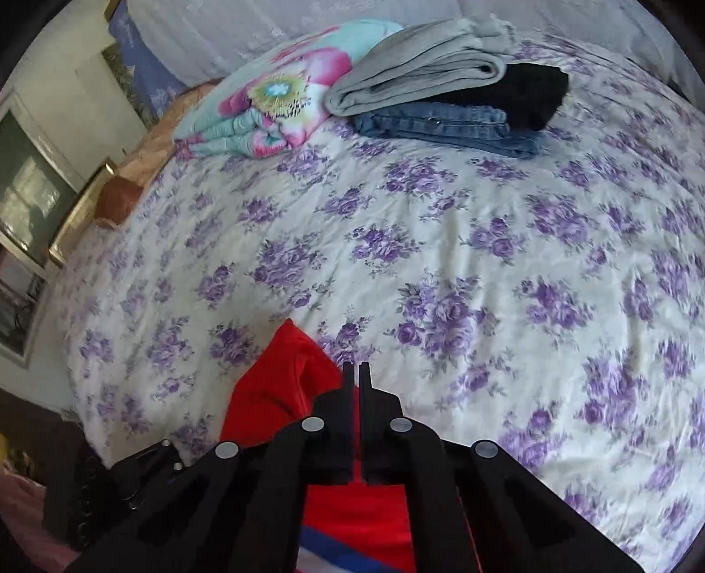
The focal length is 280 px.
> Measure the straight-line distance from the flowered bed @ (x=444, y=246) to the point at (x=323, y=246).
11 centimetres
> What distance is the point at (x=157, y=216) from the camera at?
42 centimetres
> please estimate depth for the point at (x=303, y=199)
31 centimetres
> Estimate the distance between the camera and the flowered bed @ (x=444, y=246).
23 centimetres
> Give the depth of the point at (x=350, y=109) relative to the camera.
31 centimetres
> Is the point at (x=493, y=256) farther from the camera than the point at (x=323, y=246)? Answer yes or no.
no
